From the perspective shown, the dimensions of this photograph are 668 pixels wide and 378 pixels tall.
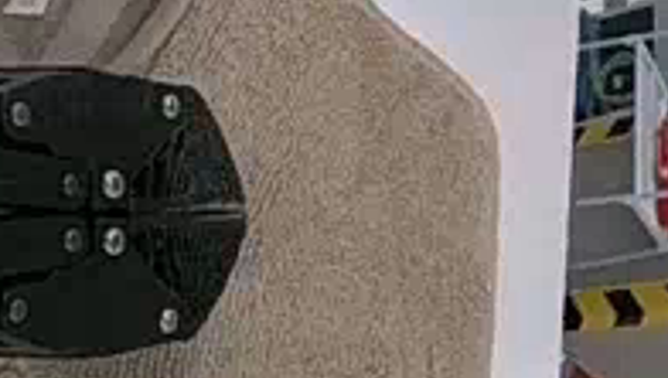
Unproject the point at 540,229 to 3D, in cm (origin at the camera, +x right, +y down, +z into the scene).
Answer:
(13.0, 2.6, 45.1)

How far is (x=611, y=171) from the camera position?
2241mm

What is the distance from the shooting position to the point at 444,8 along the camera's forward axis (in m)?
0.414

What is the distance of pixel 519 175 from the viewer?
17.57 inches

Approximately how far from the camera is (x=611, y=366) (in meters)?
2.402

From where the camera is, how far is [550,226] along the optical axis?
46.3 centimetres

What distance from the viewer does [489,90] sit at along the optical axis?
43.8 centimetres

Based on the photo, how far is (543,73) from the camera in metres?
0.502

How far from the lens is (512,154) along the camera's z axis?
1.466 ft

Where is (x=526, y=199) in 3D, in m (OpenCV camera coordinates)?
(0.120, 0.006, 0.447)

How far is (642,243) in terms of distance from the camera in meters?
2.049
